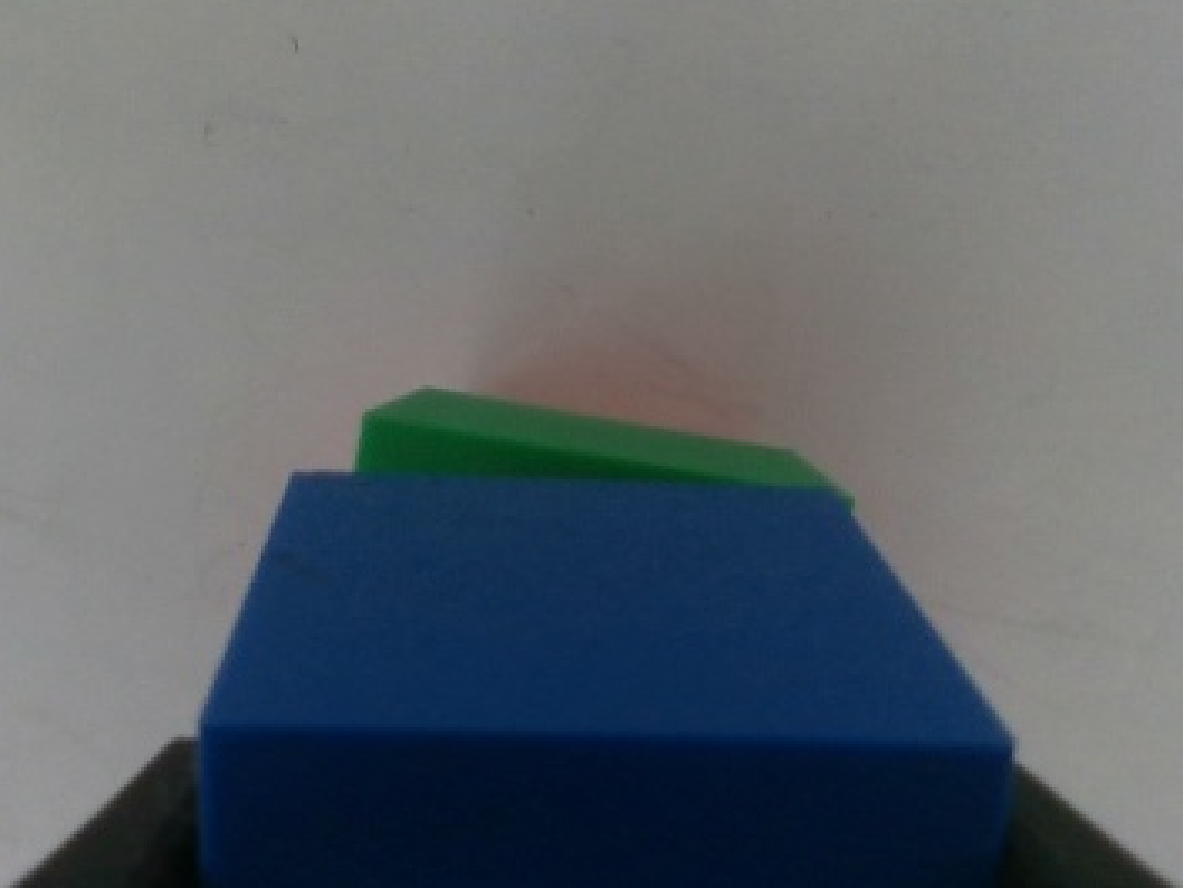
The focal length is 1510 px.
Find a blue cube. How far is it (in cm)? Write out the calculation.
Position in the image: (604, 745)
Opposite edges: (202, 764), (1010, 764)
Apparent span = 1010 − 202 = 808 px
True span ≈ 5.4 cm
Depth = focal length × true span / apparent span = 1510 × 5.4 / 808 = 10.1 cm
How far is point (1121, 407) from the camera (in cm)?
23.9
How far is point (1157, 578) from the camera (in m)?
0.240
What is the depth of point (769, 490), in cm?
15.6
